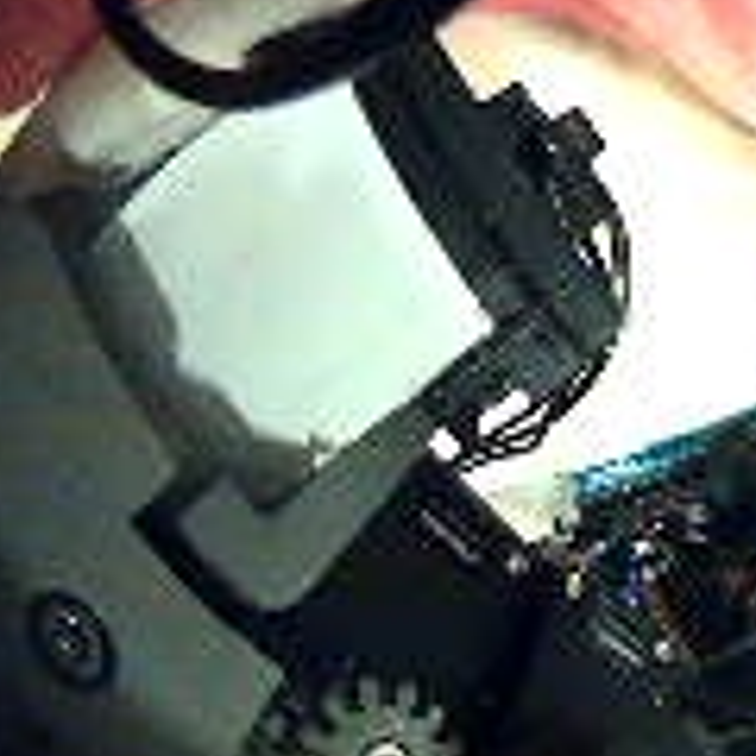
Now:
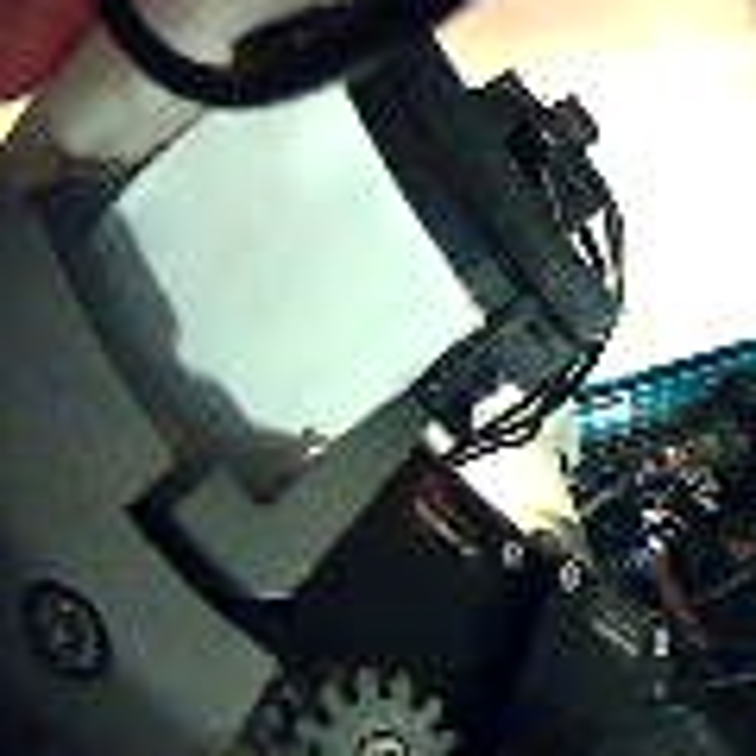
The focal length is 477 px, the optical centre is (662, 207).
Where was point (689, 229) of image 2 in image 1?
[694, 301]
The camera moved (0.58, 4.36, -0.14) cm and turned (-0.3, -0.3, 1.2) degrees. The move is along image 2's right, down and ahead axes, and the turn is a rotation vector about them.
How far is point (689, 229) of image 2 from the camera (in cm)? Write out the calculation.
Same point in image 1: (694, 301)
Lens distortion: small
With the camera's turn undone = (694, 301) rotated by (0.3, 0.3, -1.2) degrees = (698, 298)
Parallax in y = 298 - 229 = 69 px
Pixels from centre = 298 - 207 = 91 px
Depth = (focal length * move down - pixels from centre * move ahead) / parallax = (477 * 4.36 - 91 * (-0.14)) / 69 = (2079.72 - (-12.74)) / 69 = 2092.46 / 69 = 30.3 cm
